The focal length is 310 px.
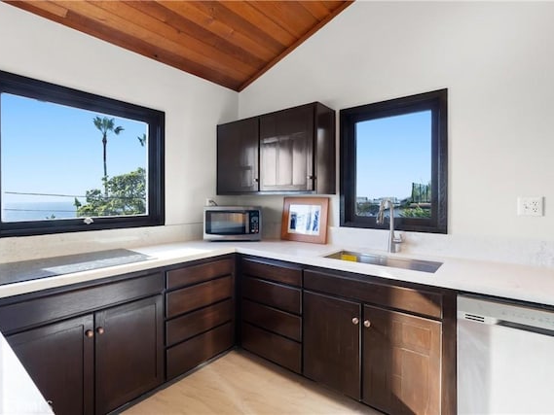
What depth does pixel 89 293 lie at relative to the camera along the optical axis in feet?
5.23

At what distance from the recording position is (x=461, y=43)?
6.15 feet

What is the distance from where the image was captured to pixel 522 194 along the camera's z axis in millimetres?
1706

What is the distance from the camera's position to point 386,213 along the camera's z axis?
87.1 inches

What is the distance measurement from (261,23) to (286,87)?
0.56m

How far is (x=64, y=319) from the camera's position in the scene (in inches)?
59.5

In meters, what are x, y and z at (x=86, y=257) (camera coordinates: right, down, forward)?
(-1.19, 0.31, 1.94)

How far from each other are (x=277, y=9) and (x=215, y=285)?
6.63 ft

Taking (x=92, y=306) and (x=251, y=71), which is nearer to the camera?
(x=92, y=306)

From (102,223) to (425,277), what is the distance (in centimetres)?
213

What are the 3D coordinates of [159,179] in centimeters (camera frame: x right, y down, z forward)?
(-97, -23, 255)

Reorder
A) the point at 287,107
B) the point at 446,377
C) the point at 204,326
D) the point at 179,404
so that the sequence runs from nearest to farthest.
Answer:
the point at 446,377
the point at 179,404
the point at 204,326
the point at 287,107

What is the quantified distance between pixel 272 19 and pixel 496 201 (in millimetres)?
1975

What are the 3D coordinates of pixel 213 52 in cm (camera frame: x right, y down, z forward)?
(-51, -126, 252)

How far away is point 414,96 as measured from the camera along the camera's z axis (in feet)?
6.75

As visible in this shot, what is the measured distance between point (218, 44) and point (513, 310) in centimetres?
252

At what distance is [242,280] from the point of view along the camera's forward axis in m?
2.32

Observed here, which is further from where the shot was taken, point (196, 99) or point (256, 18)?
point (196, 99)

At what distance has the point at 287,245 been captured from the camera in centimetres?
242

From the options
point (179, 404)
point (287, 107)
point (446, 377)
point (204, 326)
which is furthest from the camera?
point (287, 107)

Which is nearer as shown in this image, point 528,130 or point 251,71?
point 528,130

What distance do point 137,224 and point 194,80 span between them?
1.35m

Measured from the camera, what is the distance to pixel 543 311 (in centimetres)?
120
